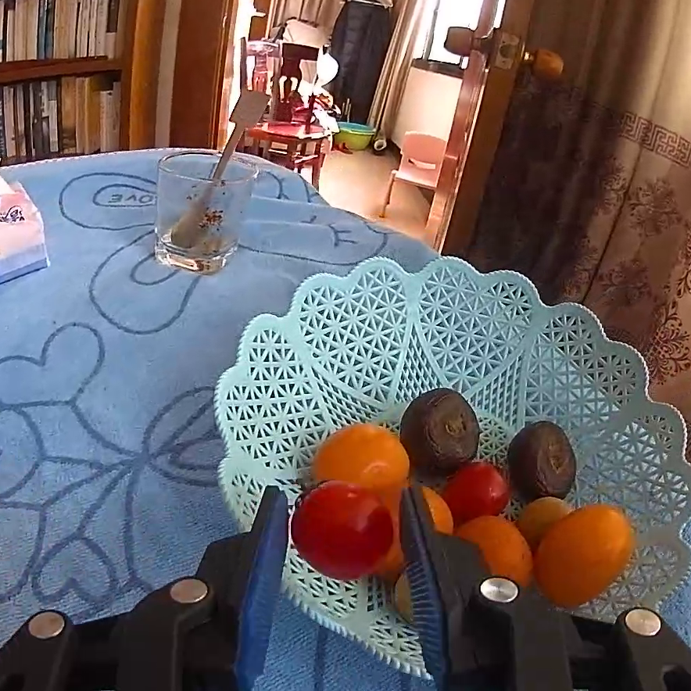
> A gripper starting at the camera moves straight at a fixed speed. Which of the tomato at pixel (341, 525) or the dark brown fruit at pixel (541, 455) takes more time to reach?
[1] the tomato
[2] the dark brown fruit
[2] the dark brown fruit
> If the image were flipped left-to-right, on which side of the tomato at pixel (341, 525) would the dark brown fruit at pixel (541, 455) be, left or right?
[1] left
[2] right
[1] left
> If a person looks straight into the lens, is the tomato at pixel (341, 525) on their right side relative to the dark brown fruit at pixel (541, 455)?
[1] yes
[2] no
[1] yes
